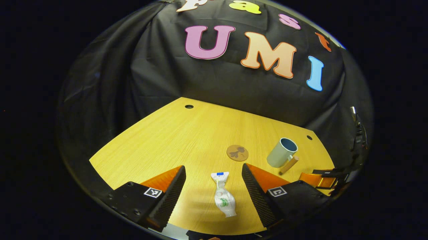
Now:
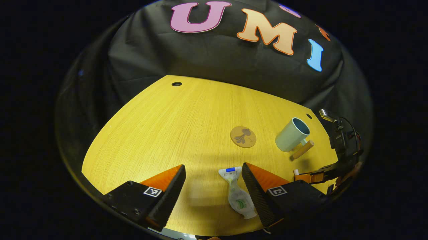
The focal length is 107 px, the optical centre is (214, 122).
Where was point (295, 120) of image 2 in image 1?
[283, 139]
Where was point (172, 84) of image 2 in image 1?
[185, 106]
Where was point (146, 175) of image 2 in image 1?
[154, 171]
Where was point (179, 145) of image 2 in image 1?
[184, 154]
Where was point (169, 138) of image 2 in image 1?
[177, 148]
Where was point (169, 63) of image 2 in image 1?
[184, 86]
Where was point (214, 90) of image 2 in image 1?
[220, 114]
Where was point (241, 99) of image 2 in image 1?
[242, 122]
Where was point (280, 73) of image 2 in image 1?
[280, 98]
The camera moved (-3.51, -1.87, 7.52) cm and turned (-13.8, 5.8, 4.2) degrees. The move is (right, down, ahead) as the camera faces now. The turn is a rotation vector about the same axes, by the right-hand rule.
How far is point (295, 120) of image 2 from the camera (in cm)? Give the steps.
Match in image 1: (283, 139)
Lens distortion: too large to triangulate
Depth ≈ 25.0 cm
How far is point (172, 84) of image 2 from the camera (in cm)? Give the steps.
Match in image 1: (185, 106)
Lens distortion: too large to triangulate
Depth ≈ 46.9 cm
